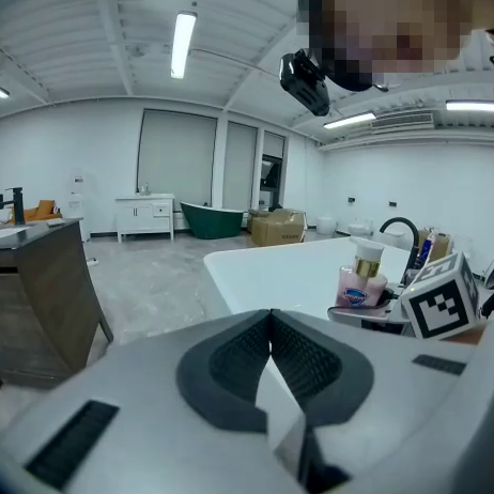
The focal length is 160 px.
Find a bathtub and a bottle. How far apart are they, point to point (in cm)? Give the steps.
Bathtub: pixel (210, 224), depth ~ 284.3 cm
Bottle: pixel (361, 286), depth ~ 19.8 cm
Gap across the image ~ 120.2 cm
Depth gap = 284.3 - 19.8 = 264.5 cm
Total distance = sqrt(gap across the image**2 + depth gap**2) = sqrt(120.2**2 + 264.5**2) = 290.5 cm
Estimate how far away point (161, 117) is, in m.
2.532
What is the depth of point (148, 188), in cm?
277.5
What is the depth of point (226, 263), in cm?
72.3
